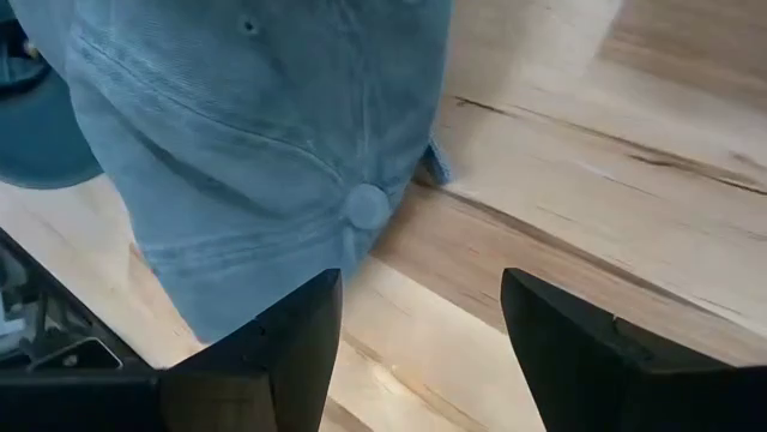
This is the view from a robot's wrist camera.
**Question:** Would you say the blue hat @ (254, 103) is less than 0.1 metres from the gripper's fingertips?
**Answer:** yes

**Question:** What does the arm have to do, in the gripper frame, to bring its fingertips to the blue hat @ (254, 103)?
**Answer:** left by 0.056 metres; up by 0.045 metres; forward by 0.037 metres

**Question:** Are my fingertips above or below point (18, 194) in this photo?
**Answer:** below

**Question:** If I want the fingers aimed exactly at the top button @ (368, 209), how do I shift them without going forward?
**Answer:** left by 0.019 metres; up by 0.008 metres

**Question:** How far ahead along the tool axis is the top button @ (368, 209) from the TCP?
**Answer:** about 0.039 metres

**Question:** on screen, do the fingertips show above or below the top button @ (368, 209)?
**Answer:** below

